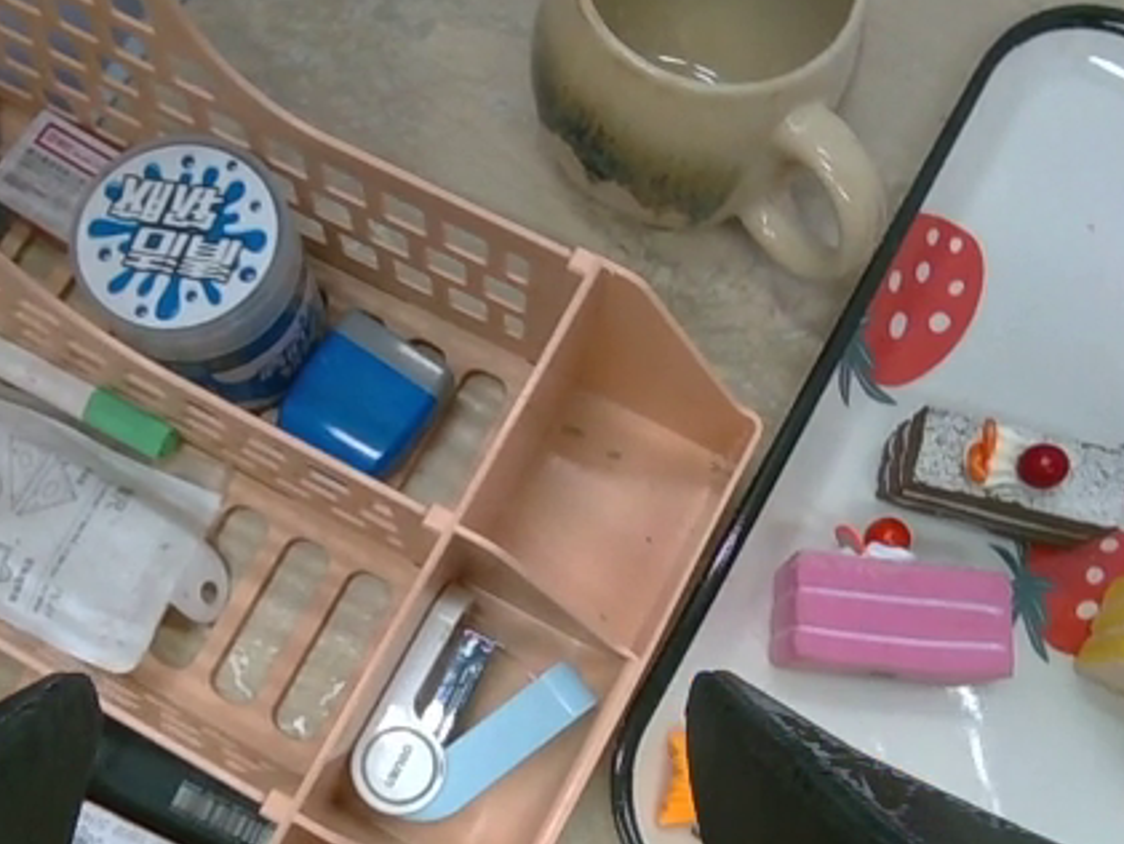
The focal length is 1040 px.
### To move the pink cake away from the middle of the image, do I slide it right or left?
Right.

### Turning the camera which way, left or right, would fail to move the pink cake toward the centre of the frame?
Left.

